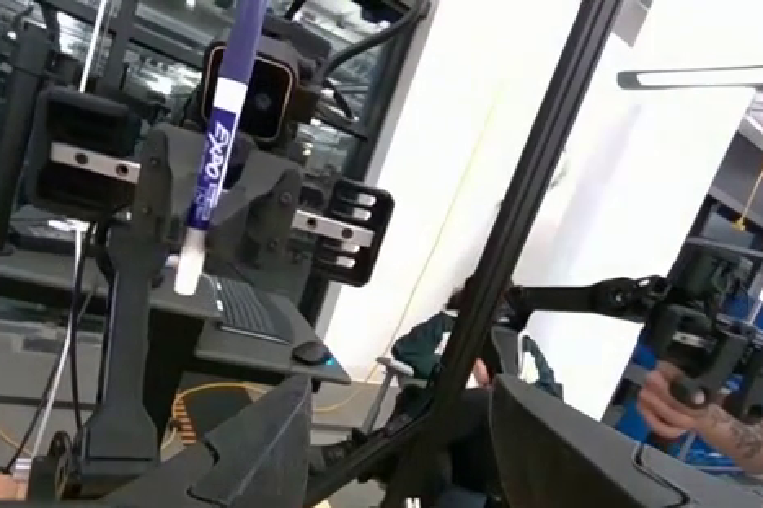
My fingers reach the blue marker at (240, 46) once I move 0.055 m to the left, 0.080 m up and 0.147 m forward.
